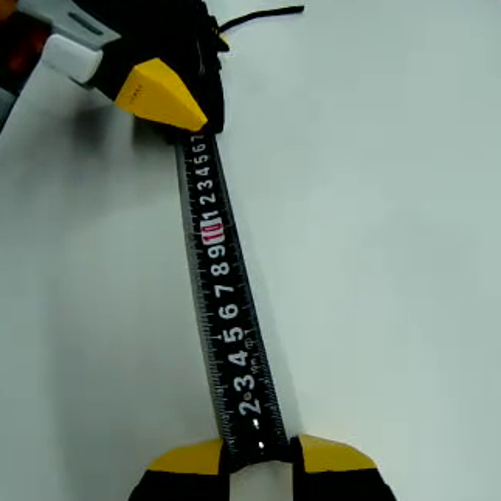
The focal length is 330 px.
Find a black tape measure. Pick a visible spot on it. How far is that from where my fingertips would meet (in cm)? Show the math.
Where the fingertips would meet: at (274, 434), depth ~ 12.5 cm
Black tape measure: at (244, 393), depth ~ 11.5 cm
Ahead = object depth - fingertip depth = 11.5 - 12.5 = -1.0 cm
Right of the fingertips ~ -1.1 cm
Down from the fingertips ~ -2.2 cm
Distance = sqrt(ahead**2 + right**2 + down**2) = sqrt((-1.0)**2 + (-1.1)**2 + (-2.2)**2) = 2.7 cm
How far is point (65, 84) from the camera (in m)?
0.24
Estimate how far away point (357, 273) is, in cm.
14.8
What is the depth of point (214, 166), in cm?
16.0
